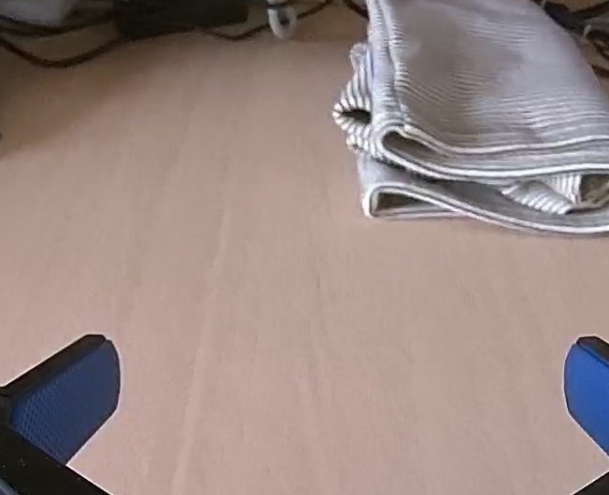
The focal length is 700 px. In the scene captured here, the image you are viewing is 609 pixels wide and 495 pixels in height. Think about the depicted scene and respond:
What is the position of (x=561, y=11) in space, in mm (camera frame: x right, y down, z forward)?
(224, -202, 554)

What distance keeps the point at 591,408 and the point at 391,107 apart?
225 mm

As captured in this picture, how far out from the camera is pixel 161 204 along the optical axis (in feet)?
1.220

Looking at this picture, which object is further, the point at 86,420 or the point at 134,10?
the point at 134,10

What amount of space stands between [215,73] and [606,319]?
12.60 inches

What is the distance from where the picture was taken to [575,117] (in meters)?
0.348

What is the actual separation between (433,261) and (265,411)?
0.119 meters

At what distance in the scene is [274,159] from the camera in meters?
0.407

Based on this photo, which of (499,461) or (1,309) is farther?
(1,309)

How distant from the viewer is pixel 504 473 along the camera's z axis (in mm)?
247

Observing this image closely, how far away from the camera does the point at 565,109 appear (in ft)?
1.153

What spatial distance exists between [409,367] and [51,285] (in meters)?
0.170

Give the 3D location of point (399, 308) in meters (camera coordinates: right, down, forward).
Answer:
(0.043, 0.028, 0.315)

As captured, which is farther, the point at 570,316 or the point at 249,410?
the point at 570,316

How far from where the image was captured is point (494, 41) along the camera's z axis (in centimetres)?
40.4

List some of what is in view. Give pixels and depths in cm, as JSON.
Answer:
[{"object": "grey striped garment", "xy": [490, 106], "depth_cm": 36.0}, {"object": "wooden desk", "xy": [196, 266], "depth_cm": 33.4}]

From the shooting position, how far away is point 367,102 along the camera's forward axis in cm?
35.6

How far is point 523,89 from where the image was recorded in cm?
36.5
